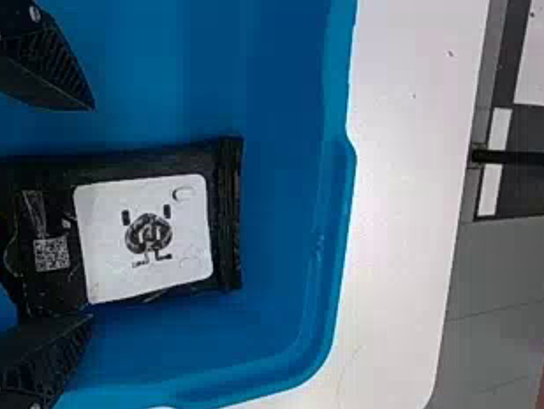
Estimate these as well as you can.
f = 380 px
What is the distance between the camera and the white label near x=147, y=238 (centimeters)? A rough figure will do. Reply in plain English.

The white label near x=147, y=238 lies at roughly 18 centimeters from the camera.

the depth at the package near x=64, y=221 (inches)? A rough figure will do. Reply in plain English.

From the viewpoint of this photo, the package near x=64, y=221 is 7 inches away.

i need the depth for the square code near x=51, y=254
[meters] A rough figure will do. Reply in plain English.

Looking through the camera, the square code near x=51, y=254 is about 0.16 meters away.

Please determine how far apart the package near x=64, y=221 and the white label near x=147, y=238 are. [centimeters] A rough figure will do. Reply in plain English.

Straight-line distance, the package near x=64, y=221 to the white label near x=147, y=238: 4 centimeters.

